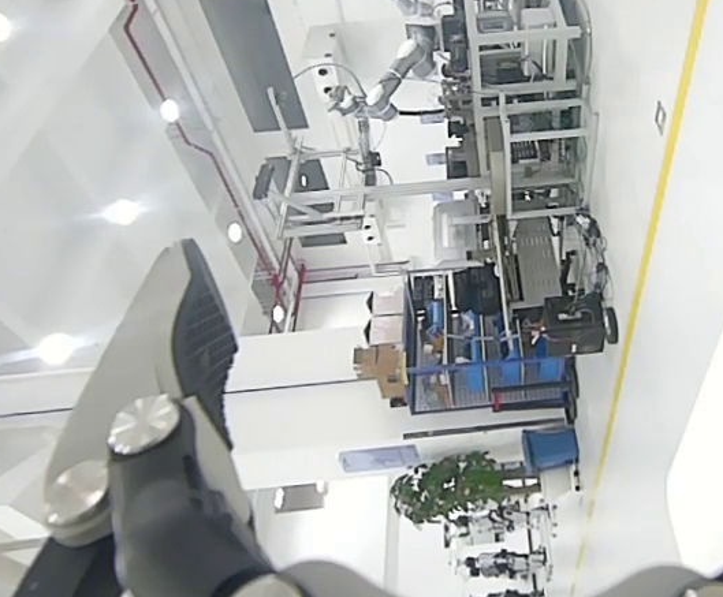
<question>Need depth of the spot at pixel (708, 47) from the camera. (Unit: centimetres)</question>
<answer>It's roughly 186.4 centimetres from the lens.</answer>
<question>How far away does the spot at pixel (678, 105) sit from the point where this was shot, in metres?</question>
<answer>Roughly 2.231 metres from the viewpoint.</answer>
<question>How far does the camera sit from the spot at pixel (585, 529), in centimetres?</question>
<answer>576.8 centimetres, roughly.</answer>
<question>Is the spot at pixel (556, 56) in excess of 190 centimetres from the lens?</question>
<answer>Yep.</answer>
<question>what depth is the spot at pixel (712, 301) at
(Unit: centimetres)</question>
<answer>Roughly 216.9 centimetres.</answer>
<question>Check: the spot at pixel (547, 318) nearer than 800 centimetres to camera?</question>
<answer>Yep.</answer>
